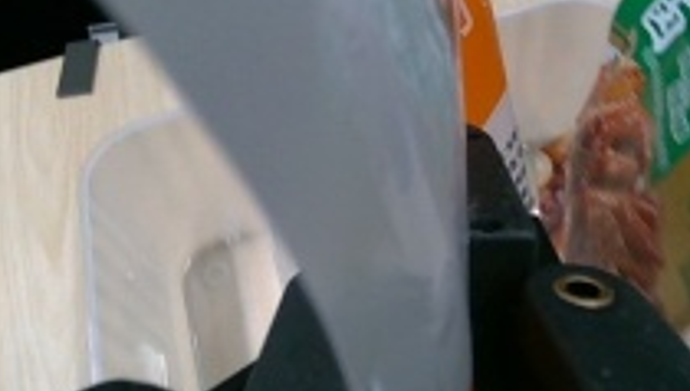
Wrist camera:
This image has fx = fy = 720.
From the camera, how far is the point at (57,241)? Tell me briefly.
In this image, the depth of the point at (57,241) is roughly 0.373 meters.
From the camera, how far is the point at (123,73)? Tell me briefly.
In this image, the depth of the point at (123,73) is roughly 0.433 meters.
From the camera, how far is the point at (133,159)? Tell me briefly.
In this image, the depth of the point at (133,159) is roughly 0.295 meters.
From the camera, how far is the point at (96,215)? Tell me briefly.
In this image, the depth of the point at (96,215) is roughly 0.276 meters.
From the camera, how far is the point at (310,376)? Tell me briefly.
In this image, the depth of the point at (310,376) is roughly 0.063 meters.
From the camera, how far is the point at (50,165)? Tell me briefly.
In this image, the depth of the point at (50,165) is roughly 0.400 meters.
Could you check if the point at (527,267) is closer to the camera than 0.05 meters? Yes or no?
no
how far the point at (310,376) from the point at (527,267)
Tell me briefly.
From the point at (310,376) to the point at (527,267) it is 0.029 meters.
